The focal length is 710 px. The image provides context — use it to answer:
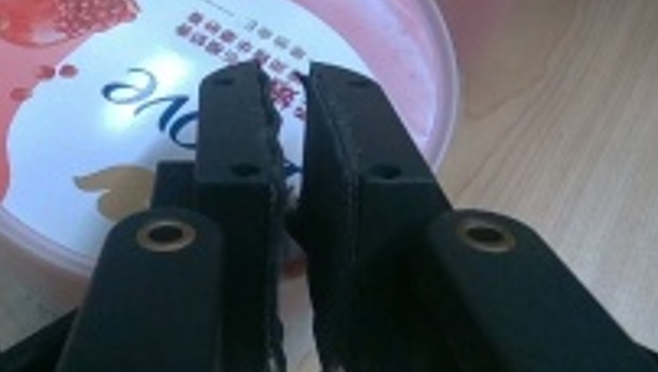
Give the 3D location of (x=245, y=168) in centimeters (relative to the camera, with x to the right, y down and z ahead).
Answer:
(-1.0, -0.2, 8.0)

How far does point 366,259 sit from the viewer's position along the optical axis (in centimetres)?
7.8

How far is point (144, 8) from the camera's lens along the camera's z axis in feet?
0.356

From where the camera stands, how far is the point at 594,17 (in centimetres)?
25.2

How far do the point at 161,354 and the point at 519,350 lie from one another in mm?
28

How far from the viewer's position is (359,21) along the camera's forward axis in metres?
0.118

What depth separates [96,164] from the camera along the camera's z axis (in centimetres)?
9.2

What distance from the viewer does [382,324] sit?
0.265 ft

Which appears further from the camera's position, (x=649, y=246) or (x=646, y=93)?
(x=646, y=93)

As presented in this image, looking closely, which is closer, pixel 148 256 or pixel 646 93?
pixel 148 256

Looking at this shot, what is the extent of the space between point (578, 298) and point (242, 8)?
72 millimetres

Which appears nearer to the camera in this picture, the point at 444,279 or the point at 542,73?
the point at 444,279

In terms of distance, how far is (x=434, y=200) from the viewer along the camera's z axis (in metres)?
0.078

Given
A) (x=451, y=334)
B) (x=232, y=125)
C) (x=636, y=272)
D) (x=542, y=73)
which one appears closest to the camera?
(x=451, y=334)

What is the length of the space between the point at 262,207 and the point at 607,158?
0.169m

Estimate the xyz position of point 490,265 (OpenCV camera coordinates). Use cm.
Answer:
(1.4, 0.7, 6.9)

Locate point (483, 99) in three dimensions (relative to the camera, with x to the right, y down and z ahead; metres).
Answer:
(0.046, -0.027, 0.223)

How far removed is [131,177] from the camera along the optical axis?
0.092 m

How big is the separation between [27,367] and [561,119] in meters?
0.193

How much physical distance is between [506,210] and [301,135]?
11.5cm

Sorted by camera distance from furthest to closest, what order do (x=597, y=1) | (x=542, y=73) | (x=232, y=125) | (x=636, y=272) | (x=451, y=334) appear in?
(x=597, y=1) > (x=542, y=73) > (x=636, y=272) > (x=232, y=125) > (x=451, y=334)

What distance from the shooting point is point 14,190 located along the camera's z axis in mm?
87

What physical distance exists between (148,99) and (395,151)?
3.8 centimetres
